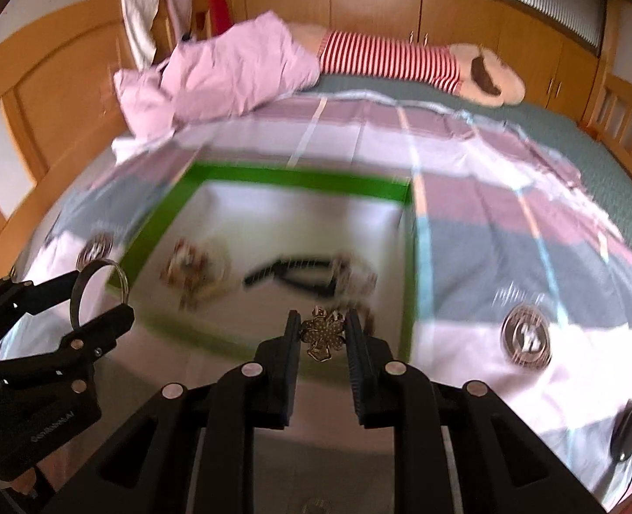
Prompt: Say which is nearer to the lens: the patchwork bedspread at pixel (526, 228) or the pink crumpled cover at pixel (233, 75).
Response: patchwork bedspread

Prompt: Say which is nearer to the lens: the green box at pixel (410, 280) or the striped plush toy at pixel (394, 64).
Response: green box

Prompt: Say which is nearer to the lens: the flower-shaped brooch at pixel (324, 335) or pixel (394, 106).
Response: flower-shaped brooch at pixel (324, 335)

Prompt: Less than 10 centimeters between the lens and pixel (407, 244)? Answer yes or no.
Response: no

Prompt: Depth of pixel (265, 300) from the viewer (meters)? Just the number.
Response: 0.273

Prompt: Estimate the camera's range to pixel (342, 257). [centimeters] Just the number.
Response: 26.7

